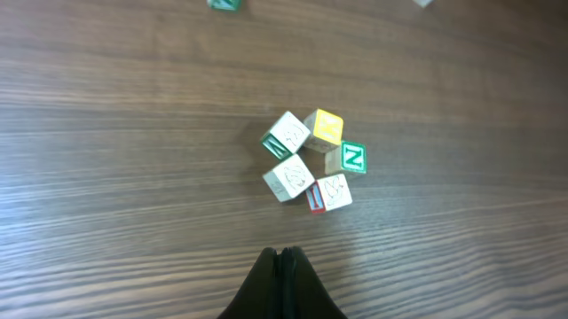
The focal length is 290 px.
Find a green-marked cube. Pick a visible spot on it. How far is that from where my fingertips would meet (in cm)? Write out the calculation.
Where the fingertips would meet: pixel (281, 262), depth ≈ 9.5 cm
Green-marked cube: pixel (346, 159), depth ≈ 27.9 cm
Ahead = object depth - fingertip depth = 27.9 - 9.5 = 18.4 cm
Right of the fingertips ≈ 6.1 cm
Down from the fingertips ≈ -3.5 cm
Straight-line distance = sqrt(ahead^2 + right^2 + down^2) = sqrt(18.4^2 + 6.1^2 + (-3.5)^2) = 19.7 cm
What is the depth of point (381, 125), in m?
0.35
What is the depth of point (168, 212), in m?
0.23
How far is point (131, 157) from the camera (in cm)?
23.3
